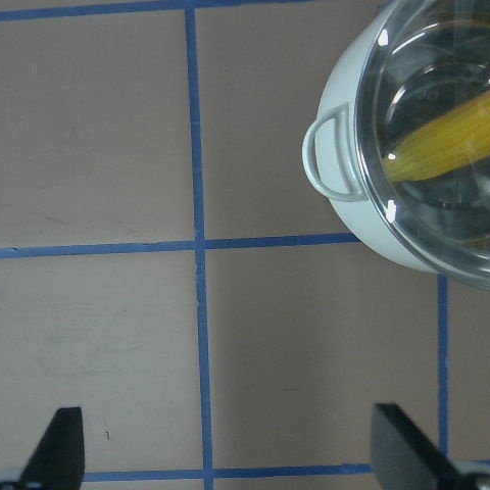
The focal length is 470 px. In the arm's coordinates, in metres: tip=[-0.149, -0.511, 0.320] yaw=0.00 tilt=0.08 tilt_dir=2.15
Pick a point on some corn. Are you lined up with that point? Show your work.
Corn: pixel (473, 132)
Where the gripper would land: (212, 290)
Offset right in the picture ≈ 0.205 m
Offset up in the picture ≈ 0.138 m
Picture right, in the arm's axes = (cos(yaw), sin(yaw)) = (cos(0.00), sin(0.00)) = (1.000, 0.000)
Picture up, in the arm's axes = (-sin(yaw), cos(yaw)) = (0.000, 1.000)
Move = offset right · picture right + offset up · picture up = 0.205 · (1.000, 0.000) + 0.138 · (0.000, 1.000) = (0.205, 0.138) m
New position = tip + move = (-0.149, -0.511) + (0.205, 0.138) = (0.056, -0.373) m
Distance to move = √(0.205² + 0.138²) = 0.247 m
Lined up (within 0.02 m)? 0.247 ≥ 0.02, so no
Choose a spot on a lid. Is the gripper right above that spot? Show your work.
Lid: pixel (432, 133)
Where the gripper would land: (212, 290)
Offset right in the picture ≈ 0.177 m
Offset up in the picture ≈ 0.139 m
Picture right, in the arm's axes = (cos(yaw), sin(yaw)) = (cos(0.00), sin(0.00)) = (1.000, 0.000)
Picture up, in the arm's axes = (-sin(yaw), cos(yaw)) = (0.000, 1.000)
Move = offset right · picture right + offset up · picture up = 0.177 · (1.000, 0.000) + 0.139 · (0.000, 1.000) = (0.177, 0.139) m
New position = tip + move = (-0.149, -0.511) + (0.177, 0.139) = (0.028, -0.372) m
Distance to move = √(0.177² + 0.139²) = 0.225 m
Lined up (within 0.02 m)? 0.225 ≥ 0.02, so no
